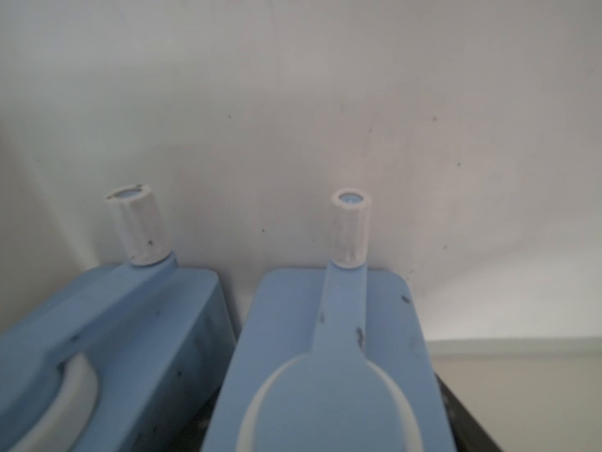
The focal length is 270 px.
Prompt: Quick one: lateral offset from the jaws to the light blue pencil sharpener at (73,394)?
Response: I'd say 2.0in left.

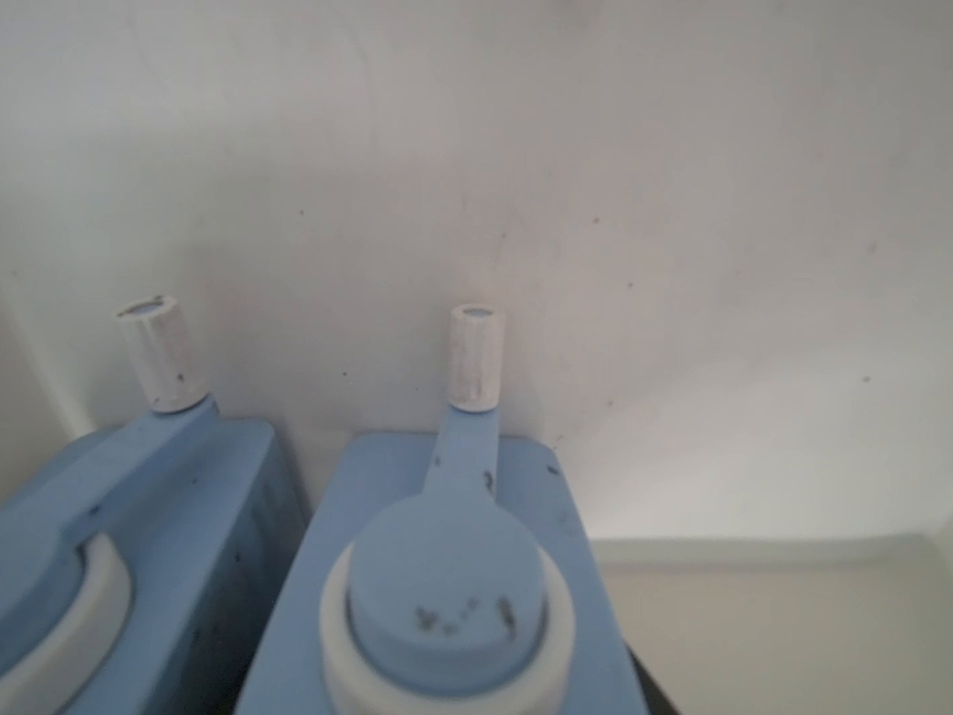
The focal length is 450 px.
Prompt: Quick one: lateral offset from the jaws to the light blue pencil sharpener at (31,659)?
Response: I'd say 2.1in left.

